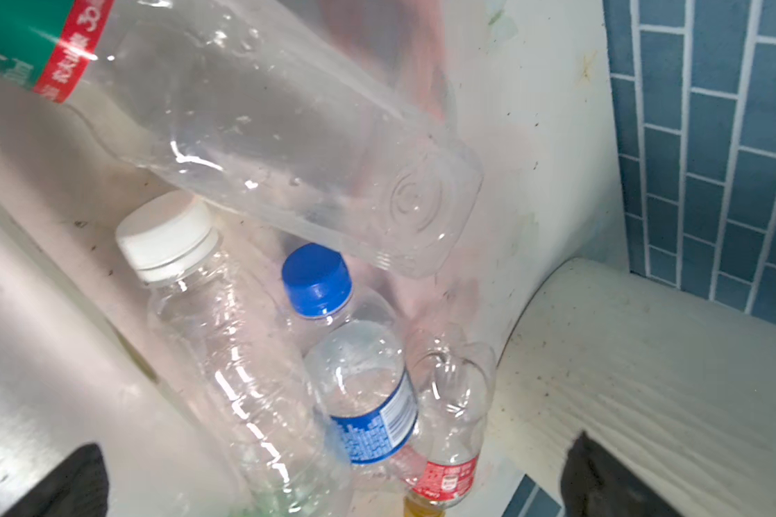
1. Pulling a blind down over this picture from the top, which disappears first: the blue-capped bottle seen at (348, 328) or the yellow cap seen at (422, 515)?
the blue-capped bottle
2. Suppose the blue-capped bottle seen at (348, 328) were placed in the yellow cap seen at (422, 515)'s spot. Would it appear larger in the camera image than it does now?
no
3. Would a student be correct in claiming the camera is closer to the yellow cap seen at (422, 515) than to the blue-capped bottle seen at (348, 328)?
no
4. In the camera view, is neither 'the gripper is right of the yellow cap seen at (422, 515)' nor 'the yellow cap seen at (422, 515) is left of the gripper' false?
no
